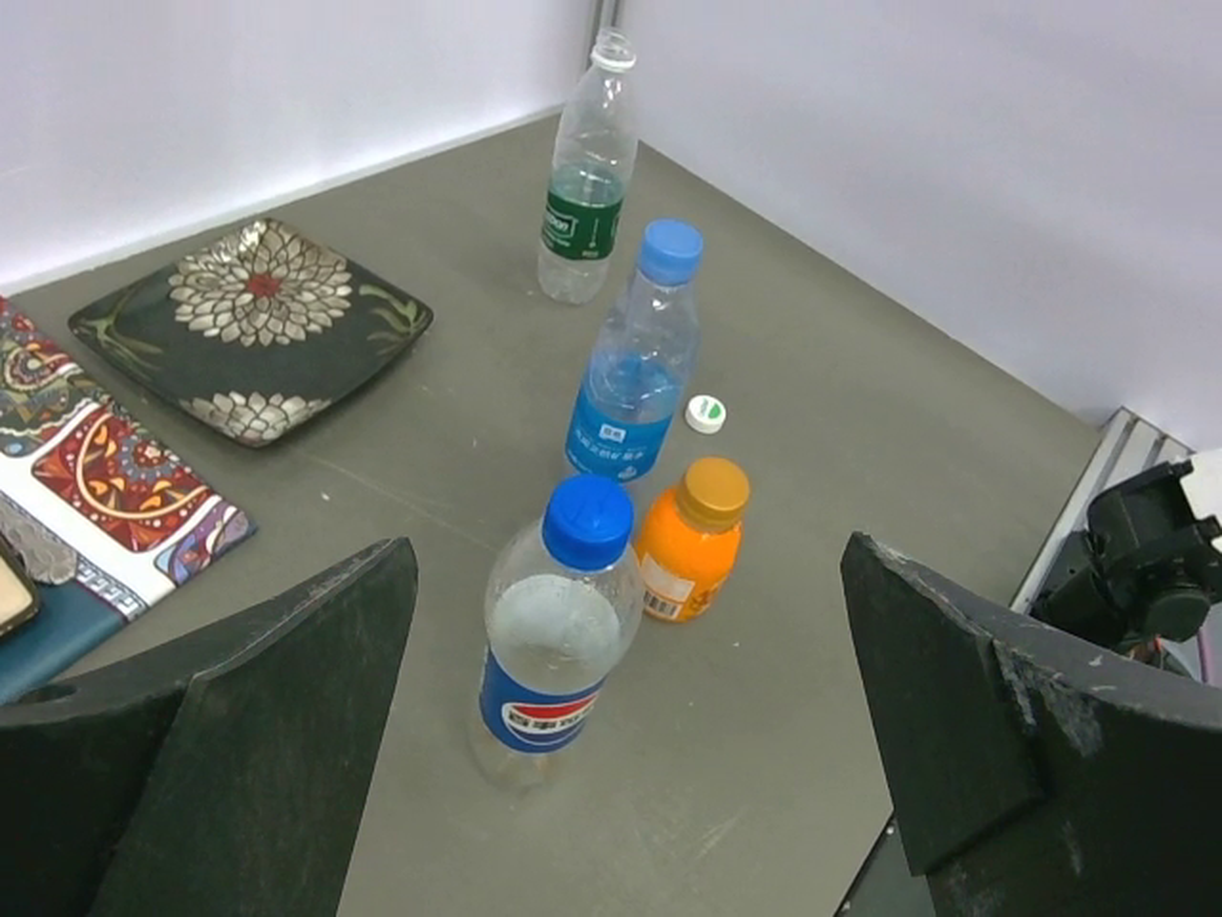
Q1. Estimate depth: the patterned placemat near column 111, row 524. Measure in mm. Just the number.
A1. 457

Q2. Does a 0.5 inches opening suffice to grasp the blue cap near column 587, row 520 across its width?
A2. No.

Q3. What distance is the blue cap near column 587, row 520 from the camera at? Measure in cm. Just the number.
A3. 24.8

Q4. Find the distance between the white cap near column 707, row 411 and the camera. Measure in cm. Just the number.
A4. 61.7

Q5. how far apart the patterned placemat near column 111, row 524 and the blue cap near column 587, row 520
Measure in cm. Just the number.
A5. 36.9

